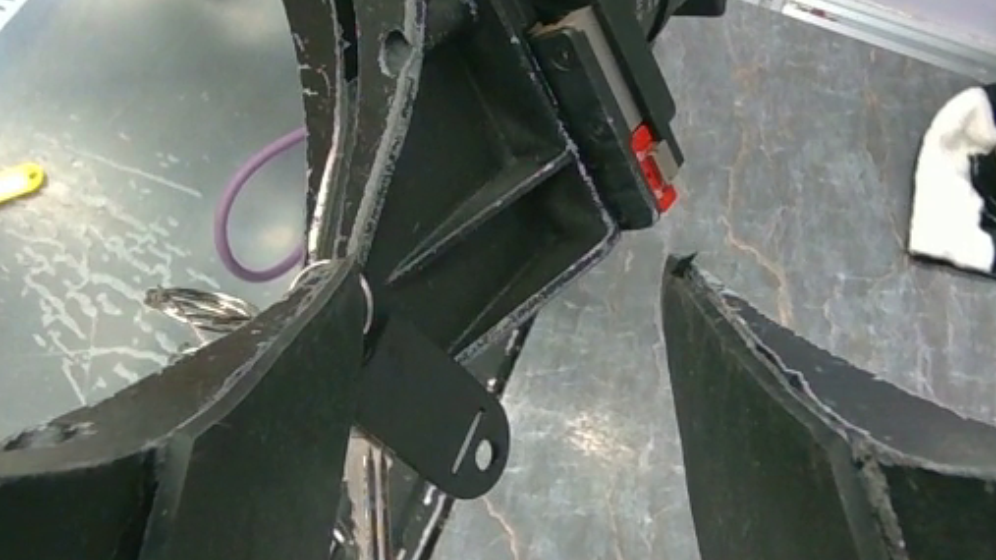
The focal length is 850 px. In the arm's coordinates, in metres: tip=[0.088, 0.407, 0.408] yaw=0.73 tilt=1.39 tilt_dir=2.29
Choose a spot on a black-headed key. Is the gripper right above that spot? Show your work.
Black-headed key: at (435, 415)
Spot straight below the gripper: (509, 333)
Offset right in the image: about -0.015 m
Offset up in the image: about -0.017 m
Image right, in the arm's axes = (cos(yaw), sin(yaw)) = (cos(0.73), sin(0.73)) = (0.745, 0.667)
Image up, in the arm's axes = (-sin(yaw), cos(yaw)) = (-0.667, 0.745)
Move = offset right * image right + offset up * image up = -0.015 * (0.745, 0.667) + (-0.017) * (-0.667, 0.745) = (0.000, -0.023) m
Goal = tip + move = (0.088, 0.407) + (0.000, -0.023) = (0.088, 0.384) m
Length of the move = sqrt(0.000^2 + (-0.023)^2) = 0.023 m
Lined up (within 0.02 m)? 0.023 >= 0.02, so no
